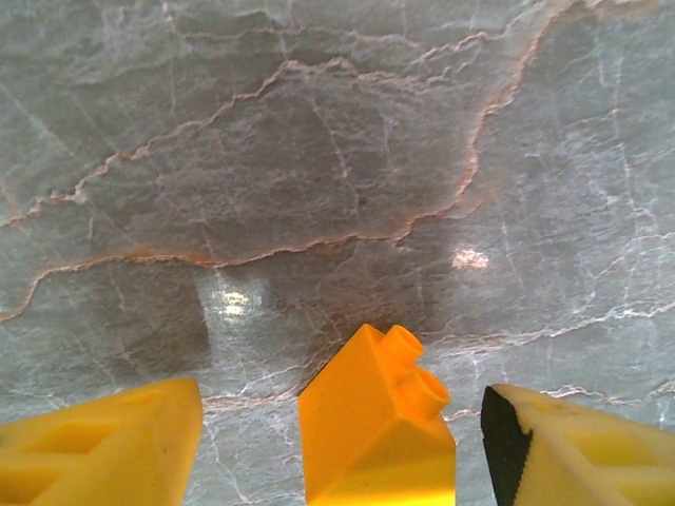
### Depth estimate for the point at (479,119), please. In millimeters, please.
87 mm.

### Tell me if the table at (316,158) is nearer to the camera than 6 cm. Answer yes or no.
No.

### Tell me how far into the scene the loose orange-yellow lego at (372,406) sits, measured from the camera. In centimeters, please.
8.2 cm.

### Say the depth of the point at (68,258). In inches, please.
3.4 in.

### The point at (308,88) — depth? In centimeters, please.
8.0 cm.

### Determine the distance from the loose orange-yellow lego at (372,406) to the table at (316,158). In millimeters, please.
51 mm.

